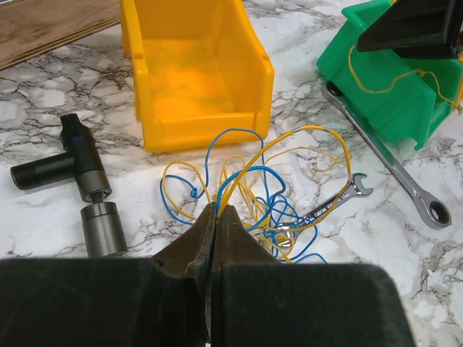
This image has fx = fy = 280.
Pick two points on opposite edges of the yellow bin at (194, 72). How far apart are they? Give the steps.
Real size ~ 12.2 cm
Opposite edges: (133, 78), (270, 61)
Size in the image = sqrt((270 - 133)**2 + (78 - 61)**2) = 138 px
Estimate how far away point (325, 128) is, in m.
0.348
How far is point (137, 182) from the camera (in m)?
0.256
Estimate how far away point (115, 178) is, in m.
0.252
